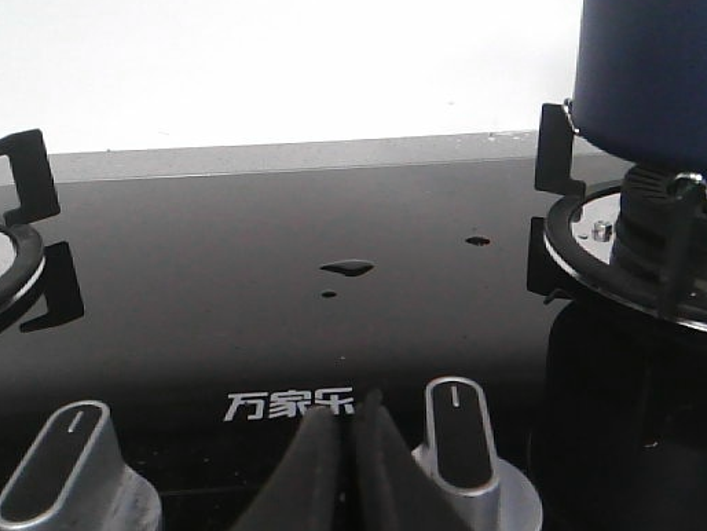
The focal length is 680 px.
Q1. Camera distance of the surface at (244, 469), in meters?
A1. 0.215

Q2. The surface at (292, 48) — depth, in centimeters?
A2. 53.4

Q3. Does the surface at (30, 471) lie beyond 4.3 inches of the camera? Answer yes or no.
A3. Yes.

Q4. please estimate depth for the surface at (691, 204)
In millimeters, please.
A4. 253

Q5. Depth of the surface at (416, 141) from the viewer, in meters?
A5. 0.550

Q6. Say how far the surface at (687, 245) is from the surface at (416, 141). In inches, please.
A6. 12.3

